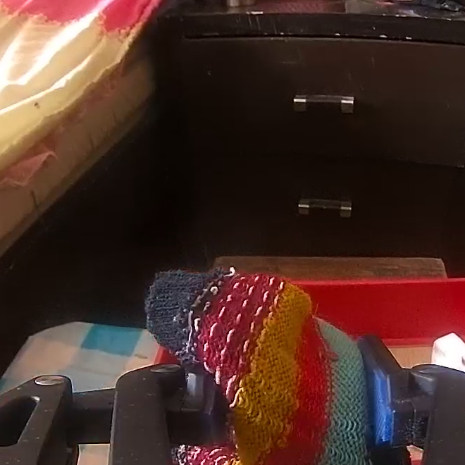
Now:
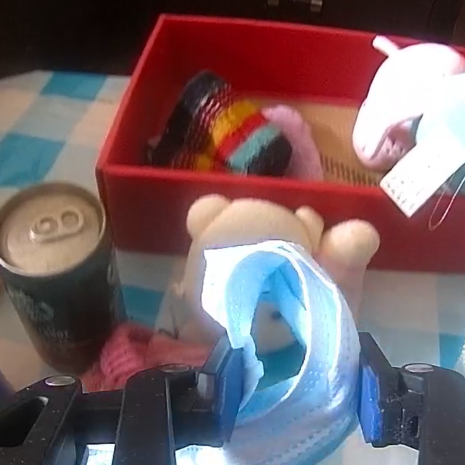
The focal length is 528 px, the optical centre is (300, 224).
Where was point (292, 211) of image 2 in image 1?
out of view
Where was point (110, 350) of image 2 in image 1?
out of view
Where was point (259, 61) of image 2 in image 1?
hidden
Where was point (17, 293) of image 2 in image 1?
out of view
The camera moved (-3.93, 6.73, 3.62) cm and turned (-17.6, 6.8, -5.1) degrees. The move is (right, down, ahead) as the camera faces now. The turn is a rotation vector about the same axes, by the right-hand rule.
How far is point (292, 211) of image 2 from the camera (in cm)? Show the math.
Match in image 1: out of view, so can't triangulate
Depth by eye ≈ 28.2 cm
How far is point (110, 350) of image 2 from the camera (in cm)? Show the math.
Match in image 1: out of view, so can't triangulate
Depth by eye ≈ 21.9 cm
